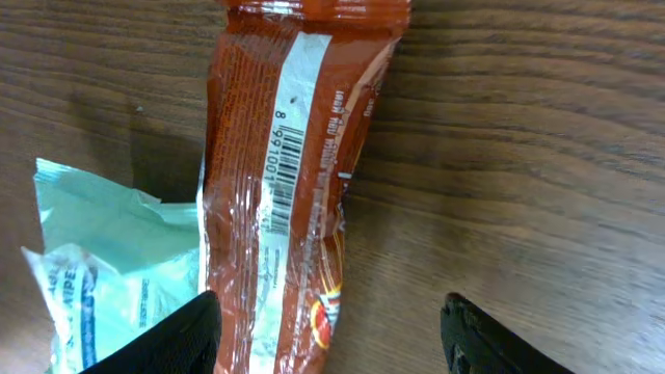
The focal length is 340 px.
(1) Left or right: which way must the jaws travel to line up with the teal packet located at x=116, y=266?
Solution: left
(2) How far in the gripper's pointing direction does the teal packet located at x=116, y=266 lie beyond the fingertips, in centimeters?
Solution: 1.8 centimetres
